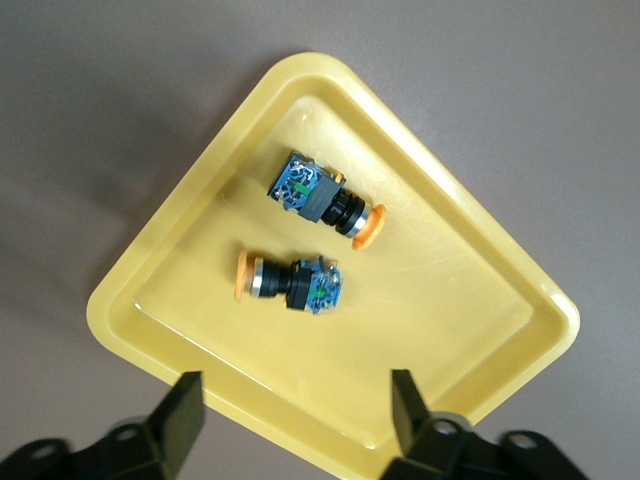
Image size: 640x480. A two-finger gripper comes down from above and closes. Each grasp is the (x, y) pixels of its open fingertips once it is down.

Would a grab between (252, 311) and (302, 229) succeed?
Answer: Yes

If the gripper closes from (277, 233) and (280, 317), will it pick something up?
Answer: Yes

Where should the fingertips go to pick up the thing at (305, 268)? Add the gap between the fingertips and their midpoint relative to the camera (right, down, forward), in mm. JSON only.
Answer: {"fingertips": [[283, 307], [294, 245]], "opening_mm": 55, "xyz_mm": [-26, 28, 302]}

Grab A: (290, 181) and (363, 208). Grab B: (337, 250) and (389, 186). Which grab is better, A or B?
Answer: B

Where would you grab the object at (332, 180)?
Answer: [[306, 227], [349, 161]]

